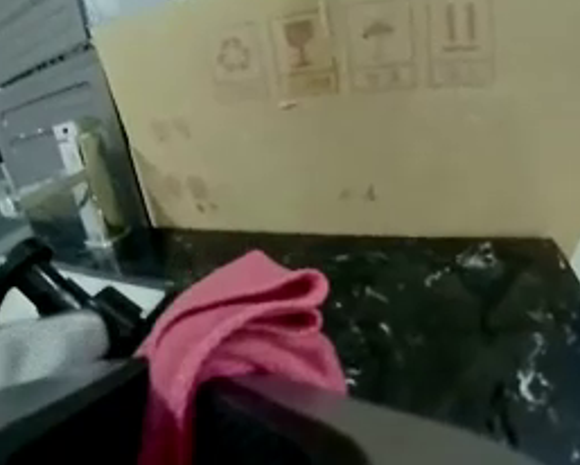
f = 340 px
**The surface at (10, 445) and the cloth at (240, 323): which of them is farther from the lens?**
the cloth at (240, 323)

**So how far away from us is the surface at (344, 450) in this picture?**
6.3 centimeters

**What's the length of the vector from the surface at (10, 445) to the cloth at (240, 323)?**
7.3 centimeters

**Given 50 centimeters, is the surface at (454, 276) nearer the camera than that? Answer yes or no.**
yes

